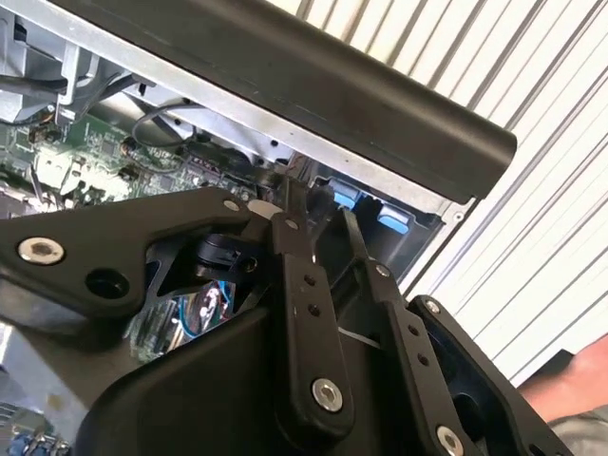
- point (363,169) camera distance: 17.6 cm
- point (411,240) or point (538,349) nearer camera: point (411,240)
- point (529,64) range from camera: 28.8 cm
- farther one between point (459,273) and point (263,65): point (459,273)
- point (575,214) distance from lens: 34.1 cm
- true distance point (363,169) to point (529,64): 21.0 cm
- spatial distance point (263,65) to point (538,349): 44.0 cm
